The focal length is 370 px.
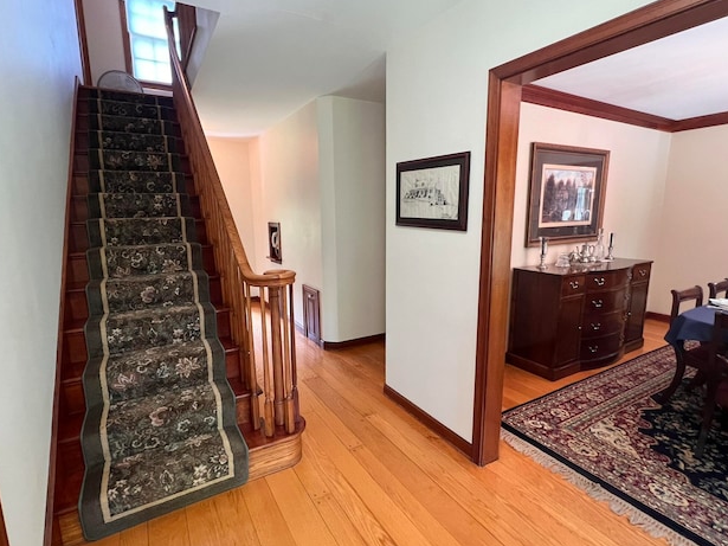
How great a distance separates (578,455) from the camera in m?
2.16

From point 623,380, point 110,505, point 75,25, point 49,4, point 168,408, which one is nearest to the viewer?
point 110,505

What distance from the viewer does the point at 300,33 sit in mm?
2214

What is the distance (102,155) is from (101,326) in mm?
1765

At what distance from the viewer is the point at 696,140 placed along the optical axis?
13.8 feet

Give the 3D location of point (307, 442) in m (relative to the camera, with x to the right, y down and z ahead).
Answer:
(-0.36, 1.06, 2.33)

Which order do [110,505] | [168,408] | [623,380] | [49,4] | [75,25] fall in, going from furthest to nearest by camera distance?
1. [75,25]
2. [623,380]
3. [49,4]
4. [168,408]
5. [110,505]

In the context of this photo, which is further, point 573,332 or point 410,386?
point 573,332

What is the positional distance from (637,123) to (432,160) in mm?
3183

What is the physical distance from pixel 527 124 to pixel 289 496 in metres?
3.29

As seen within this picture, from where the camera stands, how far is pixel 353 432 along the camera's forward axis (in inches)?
95.6

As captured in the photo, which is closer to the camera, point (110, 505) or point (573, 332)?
point (110, 505)

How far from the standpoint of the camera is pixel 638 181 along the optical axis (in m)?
4.20

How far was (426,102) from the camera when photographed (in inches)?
88.1

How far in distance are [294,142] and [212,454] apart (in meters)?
3.27

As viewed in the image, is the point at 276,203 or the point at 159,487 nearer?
the point at 159,487

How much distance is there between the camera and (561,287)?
2986mm

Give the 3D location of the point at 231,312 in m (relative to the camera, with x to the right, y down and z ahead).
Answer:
(-0.87, 0.26, 2.44)

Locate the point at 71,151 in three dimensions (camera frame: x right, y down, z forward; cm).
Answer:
(-228, -95, 288)

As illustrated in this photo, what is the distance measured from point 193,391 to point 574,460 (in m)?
2.19

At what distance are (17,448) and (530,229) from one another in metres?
3.56

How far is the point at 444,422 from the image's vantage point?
2342mm

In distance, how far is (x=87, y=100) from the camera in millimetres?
3614
